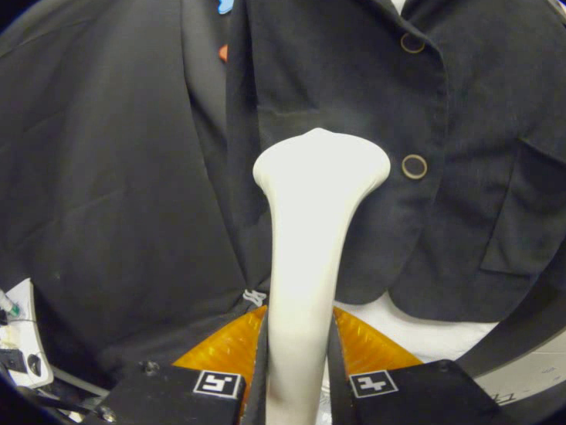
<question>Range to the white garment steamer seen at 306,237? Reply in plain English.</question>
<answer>Close to 12.6cm.</answer>
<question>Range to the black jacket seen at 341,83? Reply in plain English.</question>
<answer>Close to 18.7cm.</answer>
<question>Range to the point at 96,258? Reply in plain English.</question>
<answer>Close to 68.7cm.</answer>
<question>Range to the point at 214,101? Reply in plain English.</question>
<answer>Close to 73.2cm.</answer>
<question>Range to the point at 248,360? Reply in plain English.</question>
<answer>Close to 8.7cm.</answer>
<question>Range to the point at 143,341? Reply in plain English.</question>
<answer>Close to 93.1cm.</answer>
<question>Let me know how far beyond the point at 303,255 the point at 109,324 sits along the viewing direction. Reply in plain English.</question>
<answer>Depth difference is 64.3cm.</answer>
